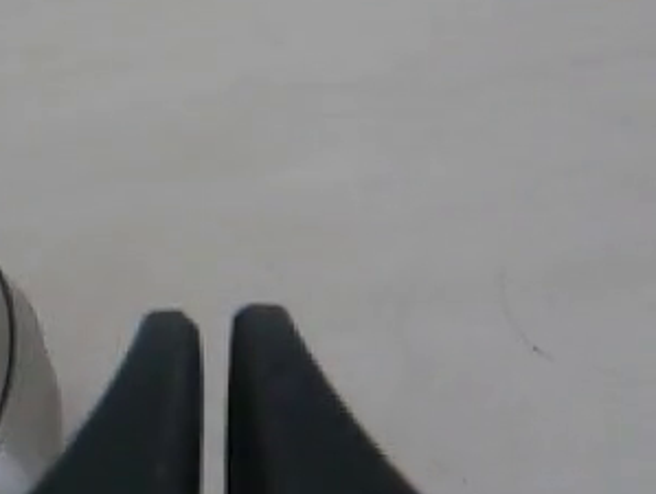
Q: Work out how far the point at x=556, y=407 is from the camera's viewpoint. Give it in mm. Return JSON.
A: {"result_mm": 320}
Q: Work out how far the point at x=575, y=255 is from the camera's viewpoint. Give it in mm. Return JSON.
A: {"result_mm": 346}
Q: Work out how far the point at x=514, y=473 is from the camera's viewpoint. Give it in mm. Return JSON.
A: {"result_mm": 314}
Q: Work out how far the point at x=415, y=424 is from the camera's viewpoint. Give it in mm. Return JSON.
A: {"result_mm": 332}
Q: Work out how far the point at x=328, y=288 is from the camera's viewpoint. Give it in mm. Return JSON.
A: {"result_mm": 371}
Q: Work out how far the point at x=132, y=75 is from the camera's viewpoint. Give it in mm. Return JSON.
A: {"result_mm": 479}
